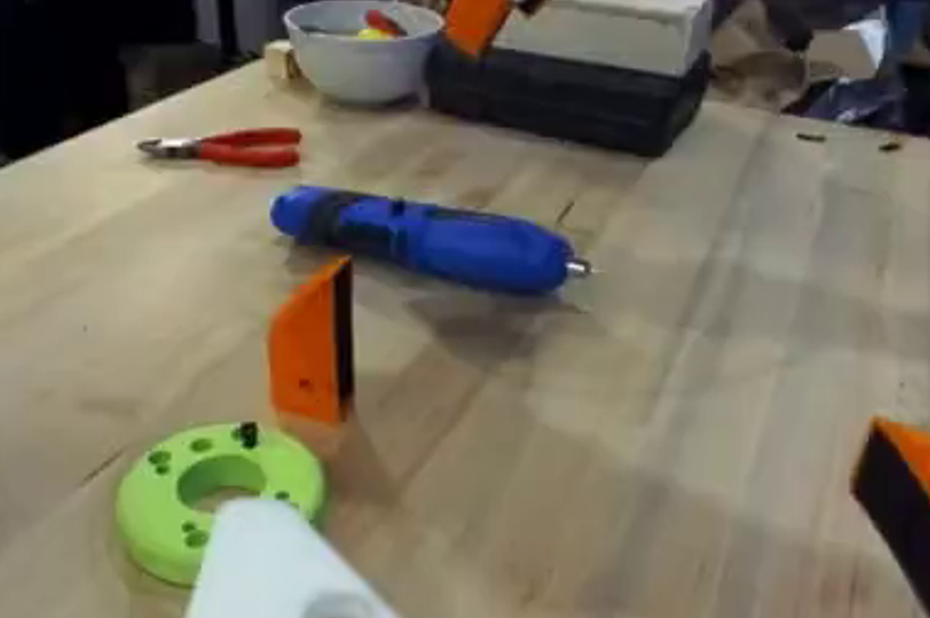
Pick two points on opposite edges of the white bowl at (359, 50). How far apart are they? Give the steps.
True span ≈ 12.3 cm
Edge pixels: (293, 52), (428, 52)
Span in pixels = 428 - 293 = 135 px
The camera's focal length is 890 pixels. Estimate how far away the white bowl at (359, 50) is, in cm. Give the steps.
Distance = focal length · true span / span in pixels = 890 · 12.3 / 135 = 81.1 cm
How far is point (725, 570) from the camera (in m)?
0.389
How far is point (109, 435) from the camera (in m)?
0.444
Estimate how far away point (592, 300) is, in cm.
57.4
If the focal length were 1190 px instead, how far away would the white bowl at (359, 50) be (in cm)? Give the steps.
Distance = focal length · true span / span in pixels = 1190 · 12.3 / 135 = 108.4 cm
